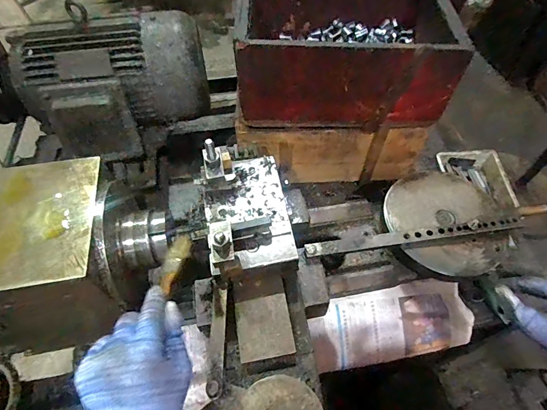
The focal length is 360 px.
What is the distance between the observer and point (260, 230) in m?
0.473

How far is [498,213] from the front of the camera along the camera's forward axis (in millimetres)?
560

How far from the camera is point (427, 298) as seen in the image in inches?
23.81

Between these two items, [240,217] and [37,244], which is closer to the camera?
[37,244]

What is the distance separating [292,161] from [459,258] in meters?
0.337

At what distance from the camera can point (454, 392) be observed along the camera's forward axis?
1.228 meters

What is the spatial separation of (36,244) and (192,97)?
1.208 feet

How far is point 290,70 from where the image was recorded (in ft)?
1.779

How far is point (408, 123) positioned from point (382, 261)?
247 mm

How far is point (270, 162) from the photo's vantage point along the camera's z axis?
54.9 centimetres

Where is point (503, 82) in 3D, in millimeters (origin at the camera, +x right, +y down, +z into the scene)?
(1336, -708, 2038)

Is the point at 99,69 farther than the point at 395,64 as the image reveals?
Yes

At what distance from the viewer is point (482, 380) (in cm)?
124.8

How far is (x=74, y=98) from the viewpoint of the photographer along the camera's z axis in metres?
0.551

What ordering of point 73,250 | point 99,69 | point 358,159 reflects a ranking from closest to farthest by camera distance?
point 73,250, point 99,69, point 358,159

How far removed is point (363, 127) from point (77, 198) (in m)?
0.459

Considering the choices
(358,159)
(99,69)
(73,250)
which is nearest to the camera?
(73,250)

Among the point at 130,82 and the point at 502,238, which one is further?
the point at 130,82

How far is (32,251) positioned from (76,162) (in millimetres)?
111

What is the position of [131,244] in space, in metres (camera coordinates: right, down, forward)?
(-0.164, 0.046, 0.422)

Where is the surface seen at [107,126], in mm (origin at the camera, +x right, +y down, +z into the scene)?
(-268, -127, 589)

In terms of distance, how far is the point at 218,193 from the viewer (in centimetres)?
51.6

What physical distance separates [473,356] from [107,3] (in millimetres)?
1760
